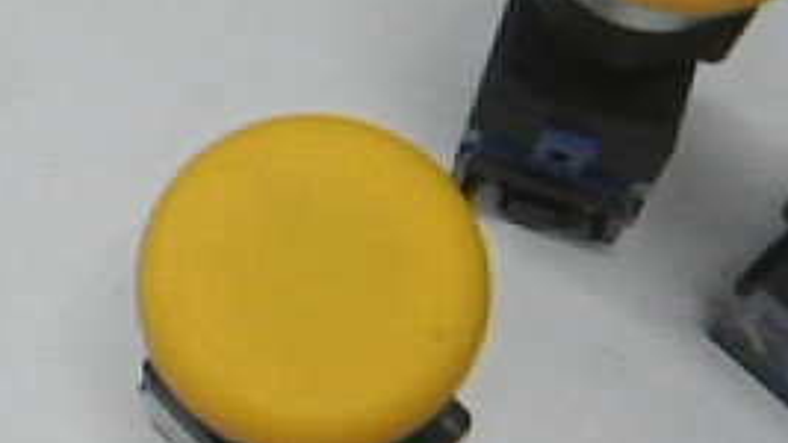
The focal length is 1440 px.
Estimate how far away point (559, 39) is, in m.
0.199
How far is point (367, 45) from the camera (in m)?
0.247
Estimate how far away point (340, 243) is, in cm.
15.7
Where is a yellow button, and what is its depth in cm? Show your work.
Location: (314, 261)
Edge pixels: (140, 287), (488, 287)
Span in pixels = 488 − 140 = 348 px
Actual span ≈ 3.8 cm
Depth = focal length × actual span / span in pixels = 1440 × 3.8 / 348 = 15.7 cm
